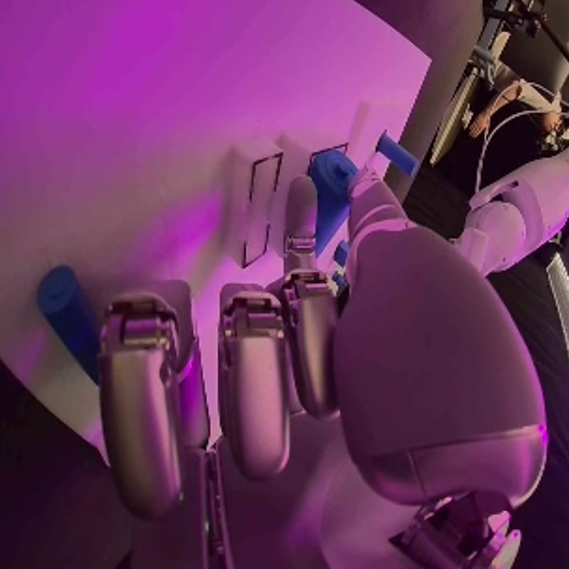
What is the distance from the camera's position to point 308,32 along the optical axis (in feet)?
0.305

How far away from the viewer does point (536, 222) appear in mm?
247

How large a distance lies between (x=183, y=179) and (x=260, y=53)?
0.050 metres

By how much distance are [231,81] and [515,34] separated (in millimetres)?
1577

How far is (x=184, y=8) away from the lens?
0.056 m

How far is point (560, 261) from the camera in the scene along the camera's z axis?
1665mm

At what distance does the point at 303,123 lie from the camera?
13.0 centimetres

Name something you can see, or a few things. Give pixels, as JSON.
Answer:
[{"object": "cylinder", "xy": [66, 316]}]

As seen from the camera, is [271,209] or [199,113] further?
[271,209]

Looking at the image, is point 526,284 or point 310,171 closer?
point 310,171

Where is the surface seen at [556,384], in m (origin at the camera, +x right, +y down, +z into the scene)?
(1.854, 0.643, 1.034)

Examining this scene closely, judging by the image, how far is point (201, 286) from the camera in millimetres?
140

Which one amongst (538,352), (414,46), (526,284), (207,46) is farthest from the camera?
(526,284)

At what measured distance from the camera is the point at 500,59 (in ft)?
2.417

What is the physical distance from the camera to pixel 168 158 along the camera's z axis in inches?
3.32

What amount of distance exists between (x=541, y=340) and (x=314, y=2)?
7.512 ft

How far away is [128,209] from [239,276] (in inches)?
3.58

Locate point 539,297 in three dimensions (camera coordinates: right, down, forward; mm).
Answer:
(2326, 159, 1532)
